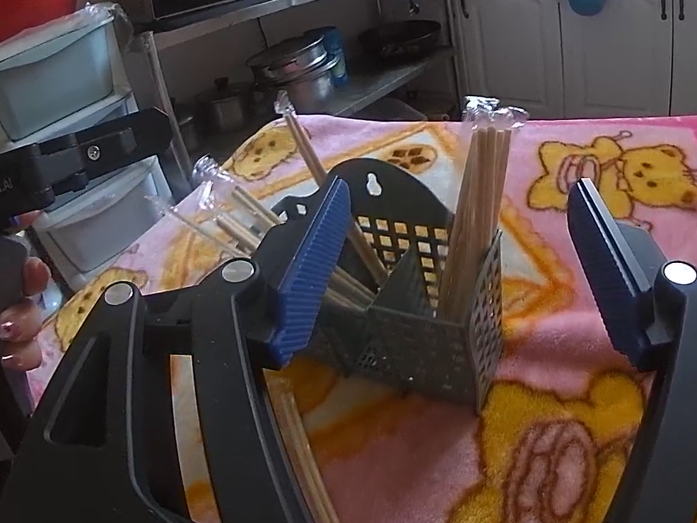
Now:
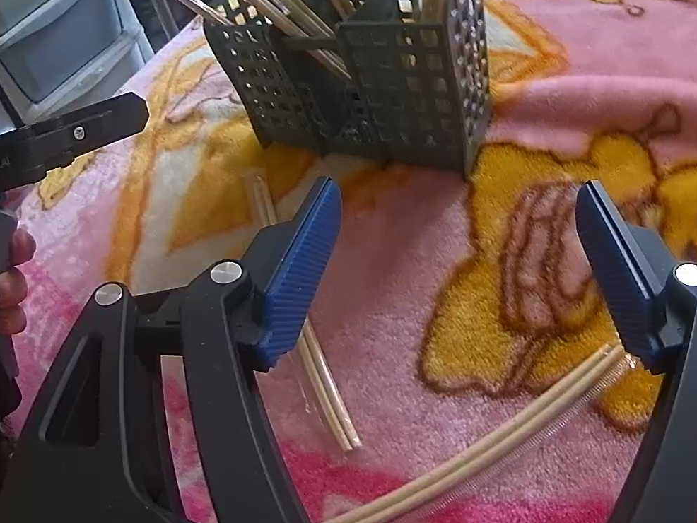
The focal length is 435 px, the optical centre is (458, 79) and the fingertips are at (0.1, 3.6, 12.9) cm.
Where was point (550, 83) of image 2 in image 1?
[558, 321]
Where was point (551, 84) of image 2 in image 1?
[558, 323]
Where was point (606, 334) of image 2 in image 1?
out of view
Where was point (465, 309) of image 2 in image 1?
out of view
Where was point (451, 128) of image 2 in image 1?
[466, 382]
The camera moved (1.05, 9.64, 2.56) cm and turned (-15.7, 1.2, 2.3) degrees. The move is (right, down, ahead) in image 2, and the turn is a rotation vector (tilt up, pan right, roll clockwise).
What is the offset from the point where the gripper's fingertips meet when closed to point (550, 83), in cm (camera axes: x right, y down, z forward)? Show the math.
Match in image 1: (558, 321)
Lens distortion: too large to triangulate
Depth ≈ 30.8 cm
Right of the camera = (x − centre x) × depth ÷ focal length = (550 − 458) × 30.8 ÷ 435 = 6.5 cm
Down from the camera = (y − centre y) × depth ÷ focal length = (83 − 79) × 30.8 ÷ 435 = 0.3 cm
Offset = (right, down, depth) − fingertips = (6.5, 0.3, 30.8) − (0.1, 3.6, 12.9) = (6.4, -3.3, 17.9) cm
Between the fingers? no
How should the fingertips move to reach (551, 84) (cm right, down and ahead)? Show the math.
Match in image 1: (558, 323)
Lens distortion: too large to triangulate
Depth ≈ 30.8 cm
Right of the camera = (x − centre x) × depth ÷ focal length = (551 − 458) × 30.8 ÷ 435 = 6.6 cm
Down from the camera = (y − centre y) × depth ÷ focal length = (84 − 79) × 30.8 ÷ 435 = 0.4 cm
Offset = (right, down, depth) − fingertips = (6.6, 0.4, 30.8) − (0.1, 3.6, 12.9) = (6.5, -3.2, 17.9) cm
Between the fingers? no
